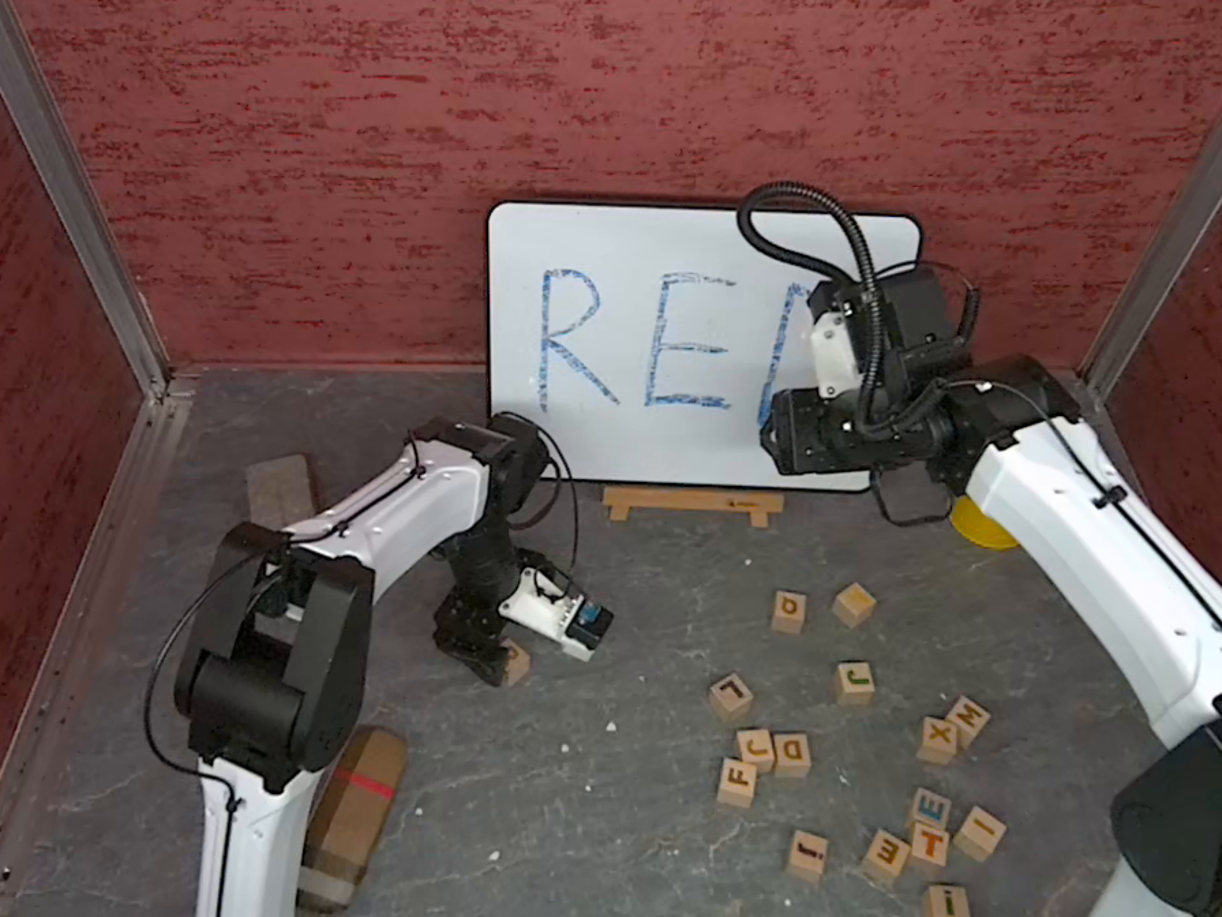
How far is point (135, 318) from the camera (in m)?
1.186
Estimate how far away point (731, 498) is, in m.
1.049
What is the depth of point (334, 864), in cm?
83.0
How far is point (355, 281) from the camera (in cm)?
116.7
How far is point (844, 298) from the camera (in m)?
0.665
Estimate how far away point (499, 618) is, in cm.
85.8
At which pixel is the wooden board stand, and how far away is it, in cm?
(760, 506), 105.4 cm
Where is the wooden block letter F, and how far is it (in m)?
(738, 782), 0.880 m
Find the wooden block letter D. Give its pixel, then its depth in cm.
(791, 755), 89.6 cm
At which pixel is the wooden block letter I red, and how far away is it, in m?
(809, 854), 0.840 m
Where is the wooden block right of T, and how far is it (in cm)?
(978, 834), 85.2 cm
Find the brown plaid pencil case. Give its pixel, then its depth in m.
(345, 837), 0.842 m
